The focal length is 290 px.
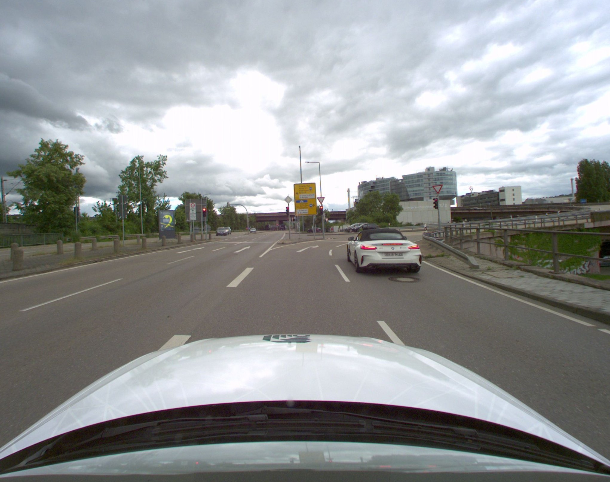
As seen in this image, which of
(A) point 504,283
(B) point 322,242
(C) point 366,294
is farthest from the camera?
(B) point 322,242

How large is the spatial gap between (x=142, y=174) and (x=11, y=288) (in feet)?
139

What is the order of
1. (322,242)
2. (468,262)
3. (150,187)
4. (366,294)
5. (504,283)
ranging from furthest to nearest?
(150,187) > (322,242) > (468,262) > (504,283) > (366,294)

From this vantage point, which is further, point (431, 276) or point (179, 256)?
point (179, 256)

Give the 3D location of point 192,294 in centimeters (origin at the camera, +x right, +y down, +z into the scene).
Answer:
(-252, 116, 632)

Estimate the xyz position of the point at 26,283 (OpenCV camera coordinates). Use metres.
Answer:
(-7.69, 1.16, 7.48)

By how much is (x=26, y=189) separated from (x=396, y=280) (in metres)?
33.2

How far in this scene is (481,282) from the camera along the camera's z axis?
7.69m

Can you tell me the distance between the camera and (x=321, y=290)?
22.2 feet

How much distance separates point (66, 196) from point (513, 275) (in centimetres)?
3524

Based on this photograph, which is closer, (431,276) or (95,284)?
(95,284)

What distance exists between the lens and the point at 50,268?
9.70m

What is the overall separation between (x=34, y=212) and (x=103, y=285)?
28984mm

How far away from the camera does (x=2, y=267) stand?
9.72 metres

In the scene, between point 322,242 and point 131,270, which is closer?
point 131,270

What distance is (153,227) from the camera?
49022mm

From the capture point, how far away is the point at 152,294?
6241 mm

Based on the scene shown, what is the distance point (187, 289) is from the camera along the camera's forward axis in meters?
6.70

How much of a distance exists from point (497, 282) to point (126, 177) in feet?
163

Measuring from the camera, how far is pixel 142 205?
4598 centimetres

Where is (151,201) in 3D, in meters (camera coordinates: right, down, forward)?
(-25.78, -6.46, 46.38)

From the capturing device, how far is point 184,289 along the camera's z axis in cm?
666

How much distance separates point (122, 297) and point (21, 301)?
6.71 ft
